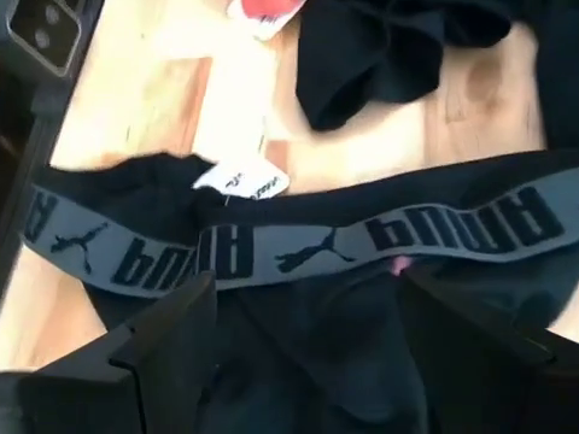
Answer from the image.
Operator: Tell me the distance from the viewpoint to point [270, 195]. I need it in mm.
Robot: 206
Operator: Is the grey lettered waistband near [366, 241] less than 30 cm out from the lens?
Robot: yes
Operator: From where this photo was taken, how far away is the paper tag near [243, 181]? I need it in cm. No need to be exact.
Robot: 21
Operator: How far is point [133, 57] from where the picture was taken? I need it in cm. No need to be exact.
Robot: 28
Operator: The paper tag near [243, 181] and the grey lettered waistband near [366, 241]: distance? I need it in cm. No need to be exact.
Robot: 8
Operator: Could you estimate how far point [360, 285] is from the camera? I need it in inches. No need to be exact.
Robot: 7
